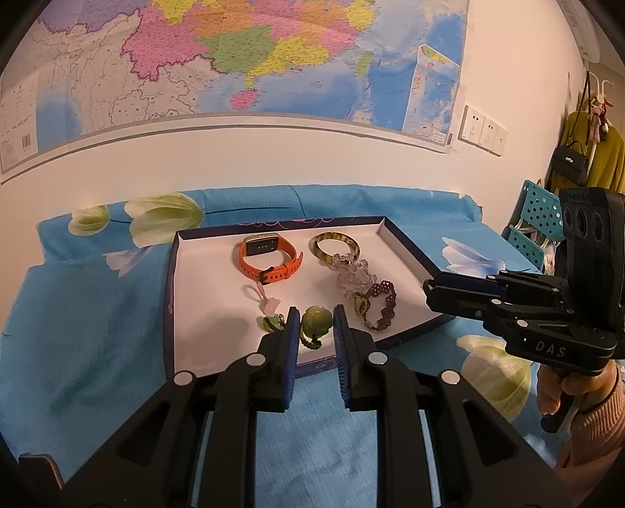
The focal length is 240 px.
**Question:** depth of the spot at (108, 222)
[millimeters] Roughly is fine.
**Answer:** 255 millimeters

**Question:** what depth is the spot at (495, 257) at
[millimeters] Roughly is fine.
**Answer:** 380 millimeters

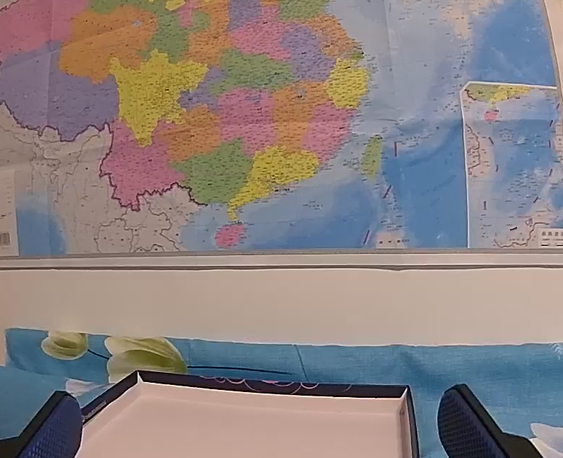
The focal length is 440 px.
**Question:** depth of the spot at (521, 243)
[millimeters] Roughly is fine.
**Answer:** 450 millimeters

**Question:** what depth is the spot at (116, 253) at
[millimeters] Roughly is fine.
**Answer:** 558 millimeters

